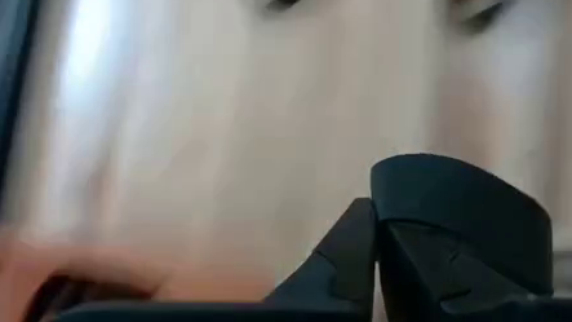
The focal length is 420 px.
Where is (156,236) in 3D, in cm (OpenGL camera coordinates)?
(-9.0, -5.3, -31.1)

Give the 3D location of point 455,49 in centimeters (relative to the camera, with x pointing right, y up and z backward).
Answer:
(10.7, 7.0, -25.1)

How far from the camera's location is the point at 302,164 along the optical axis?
0.279 metres

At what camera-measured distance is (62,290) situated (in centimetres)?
32.5

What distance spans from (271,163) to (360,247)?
21.3 centimetres

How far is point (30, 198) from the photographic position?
0.354 m

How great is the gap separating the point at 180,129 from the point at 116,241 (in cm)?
9.3

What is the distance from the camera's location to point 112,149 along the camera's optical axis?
33.2cm

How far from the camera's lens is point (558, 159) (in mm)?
224

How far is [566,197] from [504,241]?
15.7cm

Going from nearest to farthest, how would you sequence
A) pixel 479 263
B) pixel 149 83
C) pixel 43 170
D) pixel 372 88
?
pixel 479 263 → pixel 372 88 → pixel 149 83 → pixel 43 170

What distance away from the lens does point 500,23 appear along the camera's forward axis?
0.242 m

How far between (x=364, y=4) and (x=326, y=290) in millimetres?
252

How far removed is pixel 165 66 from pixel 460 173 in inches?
10.40

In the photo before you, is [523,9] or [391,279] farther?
[523,9]

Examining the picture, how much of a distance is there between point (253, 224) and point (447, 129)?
14.1cm

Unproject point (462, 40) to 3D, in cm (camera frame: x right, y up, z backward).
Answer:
(11.2, 7.6, -24.9)

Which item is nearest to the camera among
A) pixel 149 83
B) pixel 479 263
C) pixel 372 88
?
pixel 479 263

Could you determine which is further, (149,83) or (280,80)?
(149,83)

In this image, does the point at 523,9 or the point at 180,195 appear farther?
the point at 180,195

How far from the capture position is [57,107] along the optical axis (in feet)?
1.163

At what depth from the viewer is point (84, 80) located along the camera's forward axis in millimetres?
349

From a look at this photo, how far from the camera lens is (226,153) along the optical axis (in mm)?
299
